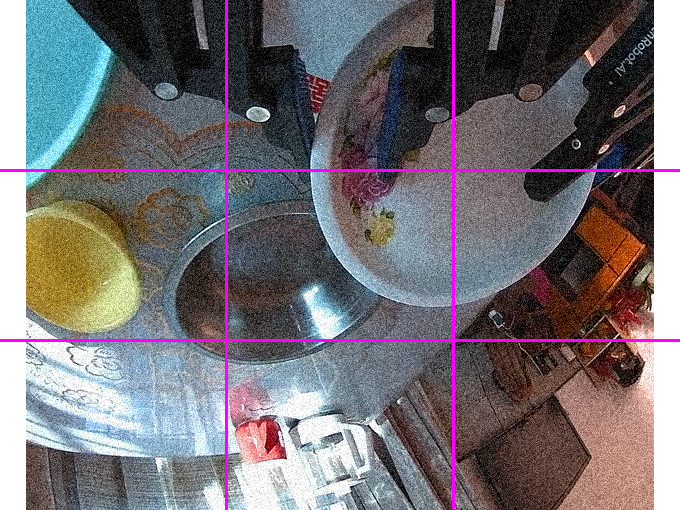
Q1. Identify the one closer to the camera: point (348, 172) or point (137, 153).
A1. Point (348, 172).

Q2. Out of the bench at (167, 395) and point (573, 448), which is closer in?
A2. The bench at (167, 395).

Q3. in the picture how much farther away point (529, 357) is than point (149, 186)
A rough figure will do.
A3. 162 cm.

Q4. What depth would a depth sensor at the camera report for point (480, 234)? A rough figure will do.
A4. 16 cm.

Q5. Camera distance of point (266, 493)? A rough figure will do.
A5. 75 cm.

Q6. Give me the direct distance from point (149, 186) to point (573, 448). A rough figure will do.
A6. 236 cm.

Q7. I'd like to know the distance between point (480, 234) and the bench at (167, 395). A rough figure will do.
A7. 43 cm.

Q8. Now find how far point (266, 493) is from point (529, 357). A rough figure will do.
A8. 189 cm.

